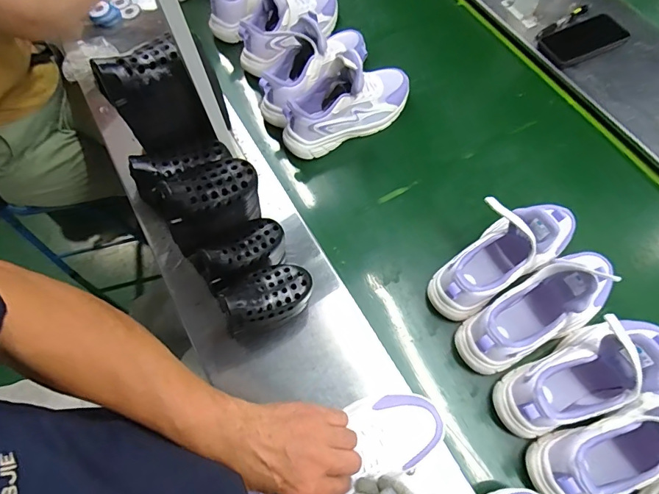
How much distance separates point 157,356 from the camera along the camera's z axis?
351 millimetres

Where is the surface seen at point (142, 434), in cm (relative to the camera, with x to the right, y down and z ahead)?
(-14.9, 15.0, 33.3)

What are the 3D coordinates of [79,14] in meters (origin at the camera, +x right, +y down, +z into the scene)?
(-0.447, -0.417, 0.750)

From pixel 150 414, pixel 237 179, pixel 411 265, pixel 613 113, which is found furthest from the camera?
pixel 613 113

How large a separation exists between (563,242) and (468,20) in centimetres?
53.2

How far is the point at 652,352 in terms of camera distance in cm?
48.2

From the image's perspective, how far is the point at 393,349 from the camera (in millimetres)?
626

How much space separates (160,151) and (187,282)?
230 mm

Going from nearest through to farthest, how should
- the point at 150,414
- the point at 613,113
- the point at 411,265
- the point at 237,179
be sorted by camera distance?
the point at 150,414
the point at 237,179
the point at 411,265
the point at 613,113

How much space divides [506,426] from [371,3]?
936 millimetres

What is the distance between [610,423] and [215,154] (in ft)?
2.106

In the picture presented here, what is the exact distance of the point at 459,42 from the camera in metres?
0.869

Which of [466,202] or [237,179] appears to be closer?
[237,179]

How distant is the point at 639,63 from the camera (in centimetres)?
77.9

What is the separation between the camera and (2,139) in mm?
845

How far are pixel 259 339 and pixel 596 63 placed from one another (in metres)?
0.794

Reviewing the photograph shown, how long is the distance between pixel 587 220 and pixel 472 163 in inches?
8.12

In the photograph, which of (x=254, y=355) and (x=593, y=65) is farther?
(x=593, y=65)

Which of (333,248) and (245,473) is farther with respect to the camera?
(333,248)

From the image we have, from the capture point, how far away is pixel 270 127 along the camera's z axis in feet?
2.658

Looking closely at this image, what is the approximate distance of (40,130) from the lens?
90.1 centimetres

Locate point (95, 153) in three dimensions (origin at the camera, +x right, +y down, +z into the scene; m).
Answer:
(-0.561, -0.225, 1.002)

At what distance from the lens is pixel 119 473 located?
0.284 metres
